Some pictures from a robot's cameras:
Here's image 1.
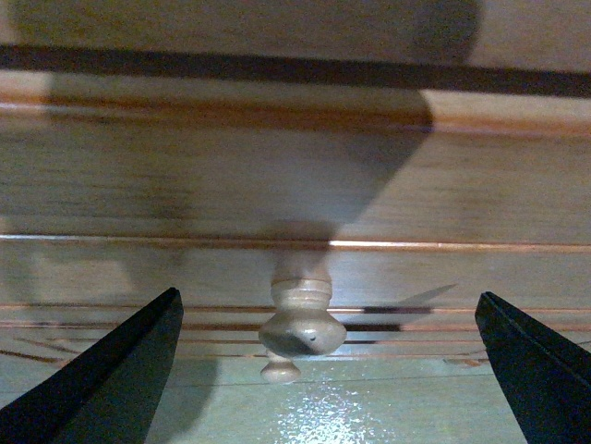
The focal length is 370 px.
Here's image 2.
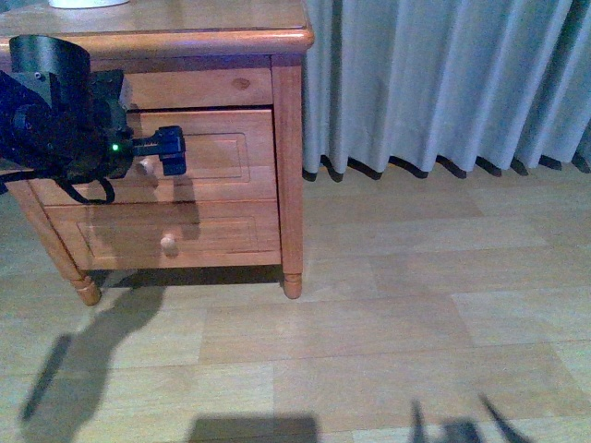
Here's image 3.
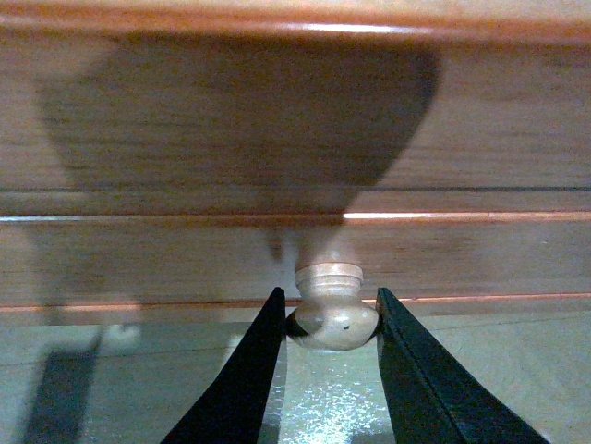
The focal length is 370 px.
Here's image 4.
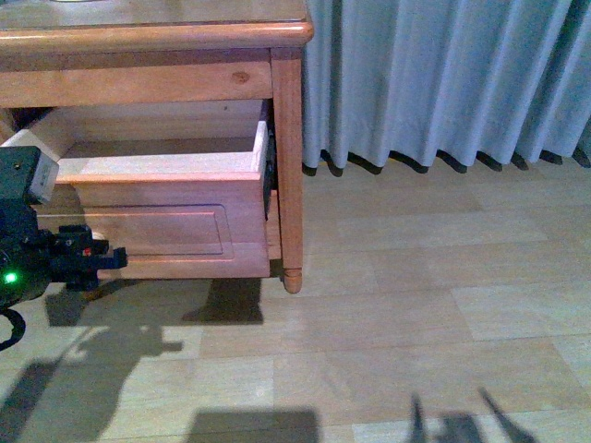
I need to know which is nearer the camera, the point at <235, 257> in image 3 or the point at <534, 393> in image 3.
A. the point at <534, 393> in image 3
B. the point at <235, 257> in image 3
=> B
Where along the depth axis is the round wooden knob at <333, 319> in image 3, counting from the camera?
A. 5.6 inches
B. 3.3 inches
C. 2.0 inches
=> B
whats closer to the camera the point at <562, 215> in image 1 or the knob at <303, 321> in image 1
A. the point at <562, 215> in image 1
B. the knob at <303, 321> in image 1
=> A
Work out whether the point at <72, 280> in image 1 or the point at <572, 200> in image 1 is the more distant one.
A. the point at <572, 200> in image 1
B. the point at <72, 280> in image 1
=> B
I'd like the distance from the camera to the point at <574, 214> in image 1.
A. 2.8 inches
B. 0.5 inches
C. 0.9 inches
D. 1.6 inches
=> A
